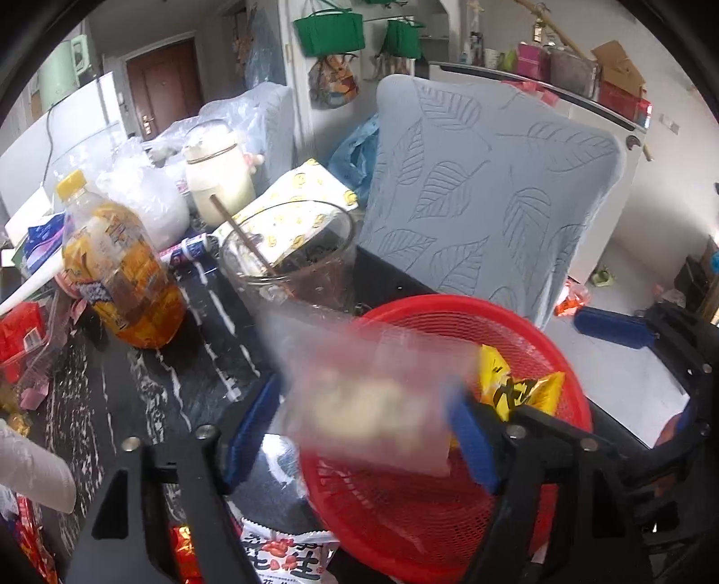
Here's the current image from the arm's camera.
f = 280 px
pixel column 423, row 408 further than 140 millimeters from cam no
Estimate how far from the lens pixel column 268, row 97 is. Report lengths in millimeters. 340 millimeters
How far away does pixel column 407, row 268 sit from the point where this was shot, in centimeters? 50.6 centimeters
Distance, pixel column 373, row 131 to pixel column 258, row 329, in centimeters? 146.1 centimeters
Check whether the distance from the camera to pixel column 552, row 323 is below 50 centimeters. no
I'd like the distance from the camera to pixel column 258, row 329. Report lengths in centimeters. 25.0 centimeters
